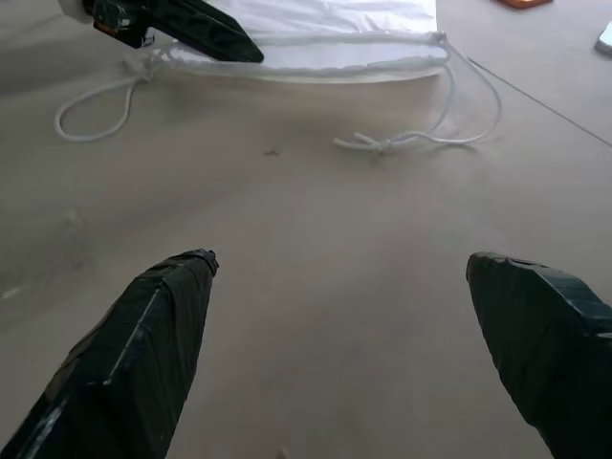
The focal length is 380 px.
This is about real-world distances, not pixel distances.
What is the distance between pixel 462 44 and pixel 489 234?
212mm

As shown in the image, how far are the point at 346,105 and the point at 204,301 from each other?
0.661 ft

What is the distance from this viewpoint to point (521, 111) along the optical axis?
0.895 feet

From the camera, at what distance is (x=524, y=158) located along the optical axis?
9.45 inches

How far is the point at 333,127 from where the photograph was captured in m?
0.242

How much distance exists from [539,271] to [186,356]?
73 mm

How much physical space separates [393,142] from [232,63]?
125 millimetres

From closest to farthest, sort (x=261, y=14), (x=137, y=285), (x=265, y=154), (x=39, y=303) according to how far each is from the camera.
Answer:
1. (x=137, y=285)
2. (x=39, y=303)
3. (x=265, y=154)
4. (x=261, y=14)

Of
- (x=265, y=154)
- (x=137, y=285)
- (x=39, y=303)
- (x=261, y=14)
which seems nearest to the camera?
(x=137, y=285)

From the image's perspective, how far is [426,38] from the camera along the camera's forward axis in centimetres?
32.3

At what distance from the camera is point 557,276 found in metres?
0.071

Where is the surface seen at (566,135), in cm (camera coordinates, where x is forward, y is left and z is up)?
(25.9, -18.3, 6.4)

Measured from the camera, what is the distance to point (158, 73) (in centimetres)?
26.2

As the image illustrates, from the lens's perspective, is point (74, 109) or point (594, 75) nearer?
point (74, 109)

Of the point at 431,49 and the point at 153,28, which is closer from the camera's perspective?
the point at 153,28

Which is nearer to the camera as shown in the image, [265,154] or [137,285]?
[137,285]

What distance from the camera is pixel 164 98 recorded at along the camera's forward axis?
247mm

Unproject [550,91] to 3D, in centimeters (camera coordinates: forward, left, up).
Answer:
(29.3, -19.4, 10.7)

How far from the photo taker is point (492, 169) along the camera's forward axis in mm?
231

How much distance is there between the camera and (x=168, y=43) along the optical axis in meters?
0.277

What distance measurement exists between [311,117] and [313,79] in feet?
0.137

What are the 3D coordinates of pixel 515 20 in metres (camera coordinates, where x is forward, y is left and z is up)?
(0.371, -0.211, 0.206)

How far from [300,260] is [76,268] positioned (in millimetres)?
103
